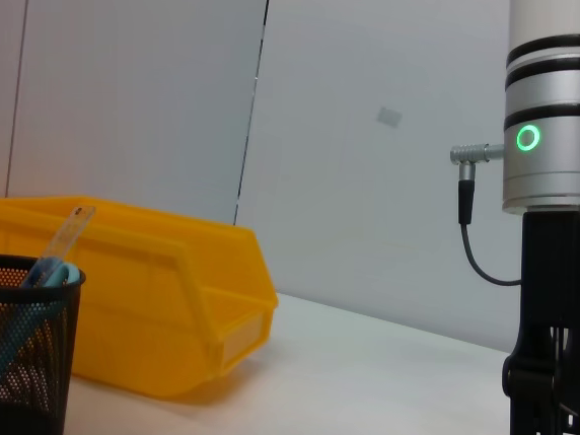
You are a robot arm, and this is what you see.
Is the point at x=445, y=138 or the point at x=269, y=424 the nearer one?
Closer: the point at x=269, y=424

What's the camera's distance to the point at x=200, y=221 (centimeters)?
The depth is 57.5 cm.

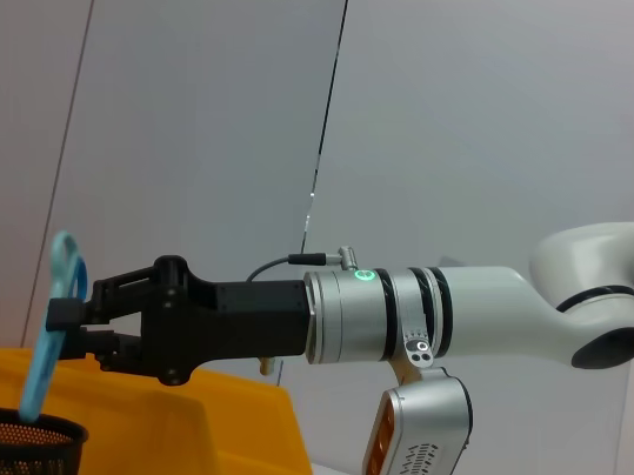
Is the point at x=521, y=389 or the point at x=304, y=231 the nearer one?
Closer: the point at x=521, y=389

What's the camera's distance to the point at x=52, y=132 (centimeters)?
The depth is 57.7 cm.

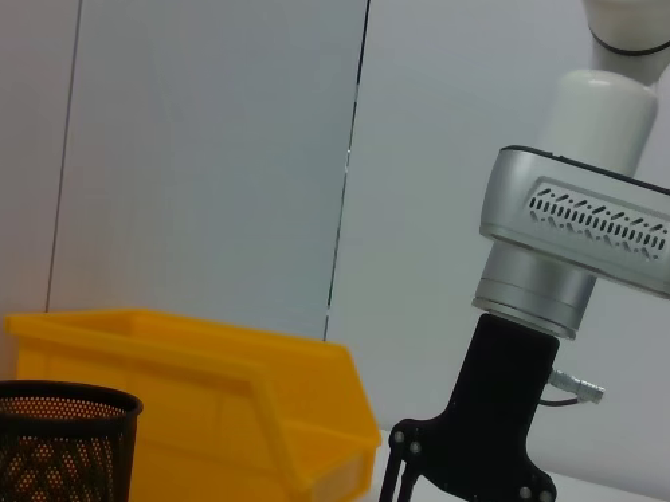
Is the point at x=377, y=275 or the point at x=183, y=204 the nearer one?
Closer: the point at x=183, y=204

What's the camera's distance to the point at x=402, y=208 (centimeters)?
The depth is 90.2 cm.

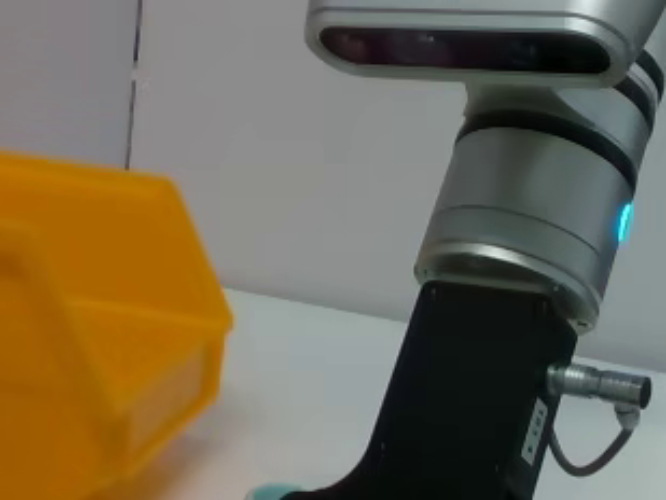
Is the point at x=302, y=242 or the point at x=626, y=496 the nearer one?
Closer: the point at x=626, y=496

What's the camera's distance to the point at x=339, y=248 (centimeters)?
The depth is 91.4 cm.

